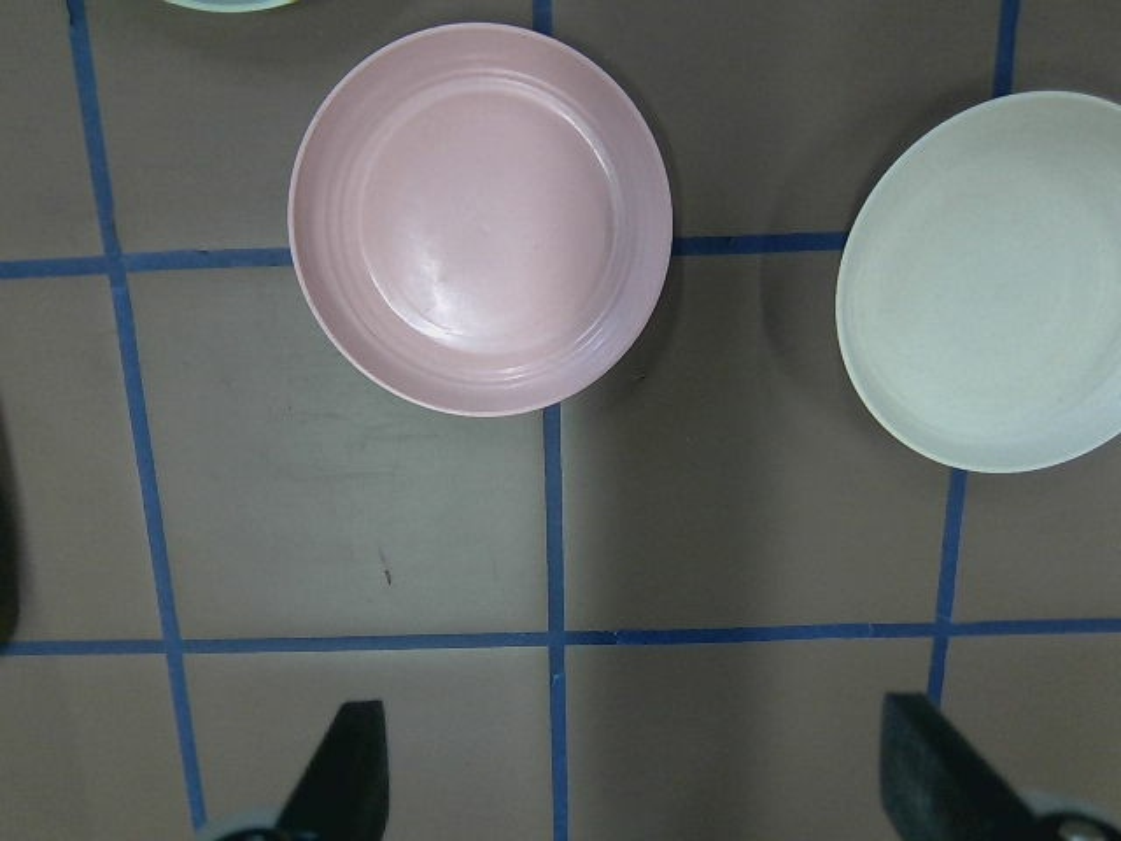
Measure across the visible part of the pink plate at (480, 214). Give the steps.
Real size ≈ 20.4 cm
Edge pixels: (289, 219), (669, 219)
Size in pixels = 669 − 289 = 380 px
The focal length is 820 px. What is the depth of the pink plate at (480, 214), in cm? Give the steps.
Distance from the camera = focal length × real size ÷ size in pixels = 820 × 20.4 ÷ 380 = 44.0 cm
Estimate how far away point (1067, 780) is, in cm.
55.7
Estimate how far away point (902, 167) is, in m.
0.420
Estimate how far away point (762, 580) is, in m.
0.517
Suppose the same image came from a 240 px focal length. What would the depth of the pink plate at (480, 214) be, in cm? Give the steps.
Distance from the camera = focal length × real size ÷ size in pixels = 240 × 20.4 ÷ 380 = 12.9 cm
